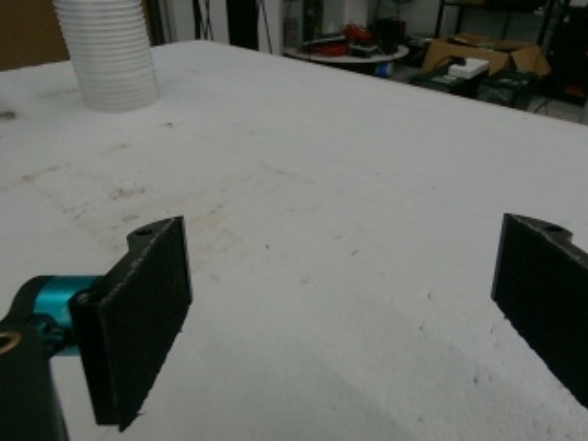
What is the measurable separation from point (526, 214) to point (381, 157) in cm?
10.4

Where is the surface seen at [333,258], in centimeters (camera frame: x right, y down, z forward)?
(2.0, 1.9, 19.9)

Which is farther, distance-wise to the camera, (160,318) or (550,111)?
(550,111)

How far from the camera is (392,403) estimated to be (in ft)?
0.45

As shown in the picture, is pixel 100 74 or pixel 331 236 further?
pixel 100 74

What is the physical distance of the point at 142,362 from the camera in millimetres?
76

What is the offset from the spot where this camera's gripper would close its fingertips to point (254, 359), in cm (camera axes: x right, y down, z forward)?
(-2.5, 4.6, 3.9)

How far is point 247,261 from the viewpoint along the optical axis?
19.7cm

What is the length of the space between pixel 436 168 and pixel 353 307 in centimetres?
15.1

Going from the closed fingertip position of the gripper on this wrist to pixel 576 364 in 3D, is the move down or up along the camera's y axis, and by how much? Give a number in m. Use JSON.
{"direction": "down", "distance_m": 0.019}

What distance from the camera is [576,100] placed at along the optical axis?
211.5cm

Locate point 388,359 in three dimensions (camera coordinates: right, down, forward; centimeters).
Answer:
(3.6, 5.3, 15.1)

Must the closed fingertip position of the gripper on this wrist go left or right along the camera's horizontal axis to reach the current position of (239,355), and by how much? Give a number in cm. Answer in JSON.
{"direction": "left", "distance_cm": 3.1}

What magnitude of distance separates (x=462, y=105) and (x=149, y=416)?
0.38 meters

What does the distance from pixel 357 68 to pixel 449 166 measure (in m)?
2.48

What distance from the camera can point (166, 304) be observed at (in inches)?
3.44

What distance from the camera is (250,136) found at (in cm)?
32.5

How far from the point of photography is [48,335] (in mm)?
70

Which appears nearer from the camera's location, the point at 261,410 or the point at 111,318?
the point at 111,318

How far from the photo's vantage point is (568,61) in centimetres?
208.2

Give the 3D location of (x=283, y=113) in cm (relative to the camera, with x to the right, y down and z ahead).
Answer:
(-0.9, -10.0, 37.1)

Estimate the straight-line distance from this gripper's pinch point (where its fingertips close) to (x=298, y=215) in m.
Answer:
0.12

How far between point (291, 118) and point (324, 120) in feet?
0.10

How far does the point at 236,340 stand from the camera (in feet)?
0.52

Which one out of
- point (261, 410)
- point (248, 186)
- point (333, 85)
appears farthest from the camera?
point (333, 85)

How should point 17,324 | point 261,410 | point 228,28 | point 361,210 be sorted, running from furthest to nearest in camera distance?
point 228,28
point 361,210
point 261,410
point 17,324
